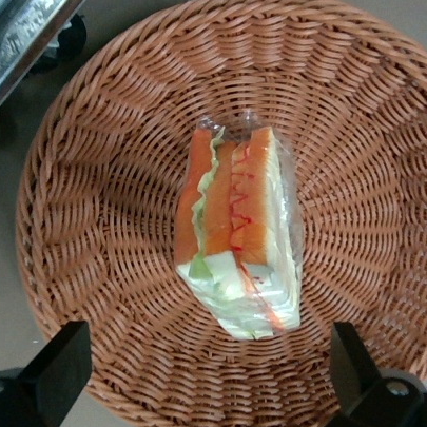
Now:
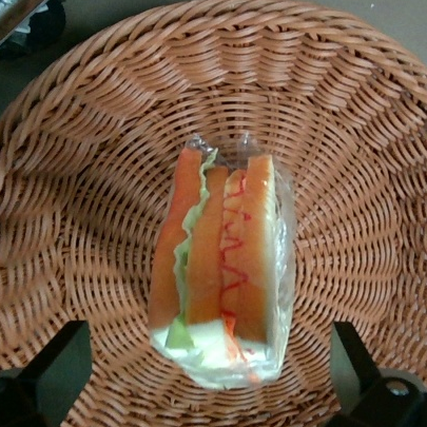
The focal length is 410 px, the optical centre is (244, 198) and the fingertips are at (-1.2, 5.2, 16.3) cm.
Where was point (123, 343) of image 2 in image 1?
[163, 305]
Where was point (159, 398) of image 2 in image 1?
[198, 352]
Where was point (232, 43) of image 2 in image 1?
[226, 33]
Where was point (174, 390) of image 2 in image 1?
[211, 345]
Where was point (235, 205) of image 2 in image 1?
[241, 169]
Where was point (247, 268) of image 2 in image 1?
[250, 212]
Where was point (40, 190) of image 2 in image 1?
[80, 177]
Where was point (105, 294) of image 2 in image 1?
[143, 264]
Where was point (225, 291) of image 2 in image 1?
[234, 231]
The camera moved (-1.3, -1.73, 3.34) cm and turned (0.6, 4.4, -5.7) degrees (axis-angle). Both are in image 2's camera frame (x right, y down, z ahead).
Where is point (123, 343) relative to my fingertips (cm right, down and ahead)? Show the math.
In image 1: (163, 305)
Lens distortion: small
Corrected for the turn = (163, 305) rotated by (-0.6, -4.4, 5.7) degrees = (119, 301)
Shift in y = 301 - 343 = -42 px
Pixels from centre = 301 - 198 = 103 px
Depth = (focal length · move down - pixels from centre · move ahead) / shift = (410 · (-1.73) - 103 · 3.34) / (-42) = (-709.3 - 344.02) / (-42) = -1053.32 / (-42) = 25.1 cm
Right of the camera = (x - centre x) · depth / focal length = (123 - 244) · 25.1 / 410 = -7.4 cm
Down from the camera = (y - centre y) · depth / focal length = (343 - 198) · 25.1 / 410 = 8.9 cm
Offset = (right, down, depth) - fingertips = (-7.4, 8.9, 25.1) - (-1.2, 5.2, 16.3) = (-6.2, 3.7, 8.8) cm
Between the fingers? no
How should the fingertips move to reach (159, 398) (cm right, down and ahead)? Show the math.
In image 1: (198, 352)
Lens distortion: small
Corrected for the turn = (198, 352) rotated by (-0.6, -4.4, 5.7) degrees = (150, 352)
Shift in y = 352 - 398 = -46 px
Pixels from centre = 352 - 198 = 154 px
Depth = (focal length · move down - pixels from centre · move ahead) / shift = (410 · (-1.73) - 154 · 3.34) / (-46) = (-709.3 - 514.36) / (-46) = -1223.66 / (-46) = 26.6 cm
Right of the camera = (x - centre x) · depth / focal length = (159 - 244) · 26.6 / 410 = -5.5 cm
Down from the camera = (y - centre y) · depth / focal length = (398 - 198) · 26.6 / 410 = 13.0 cm
Offset = (right, down, depth) - fingertips = (-5.5, 13.0, 26.6) - (-1.2, 5.2, 16.3) = (-4.3, 7.8, 10.3) cm
Between the fingers? no
